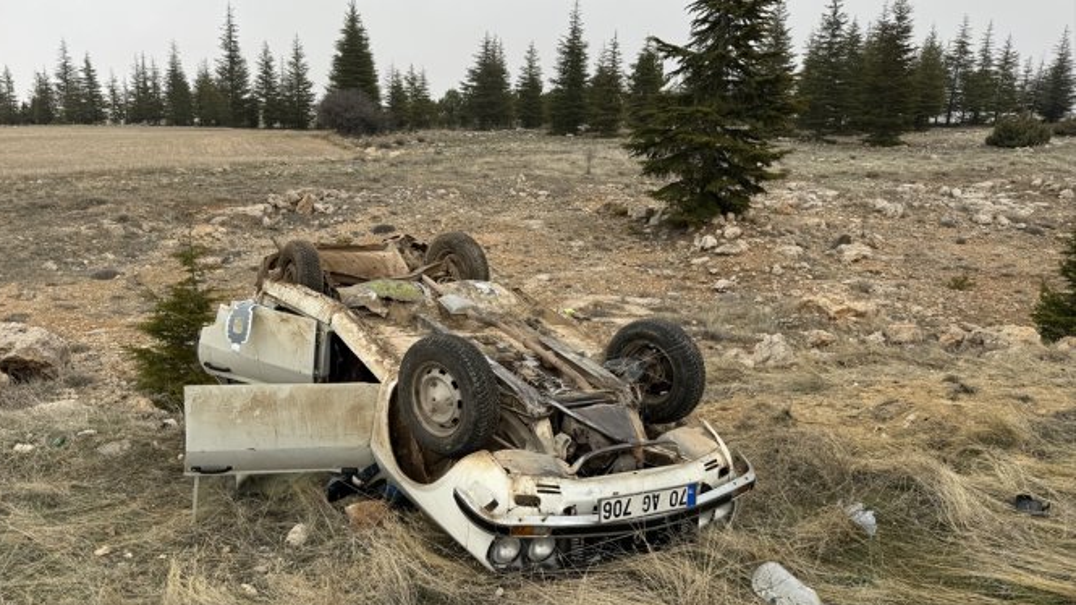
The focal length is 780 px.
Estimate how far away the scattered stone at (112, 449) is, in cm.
509.4
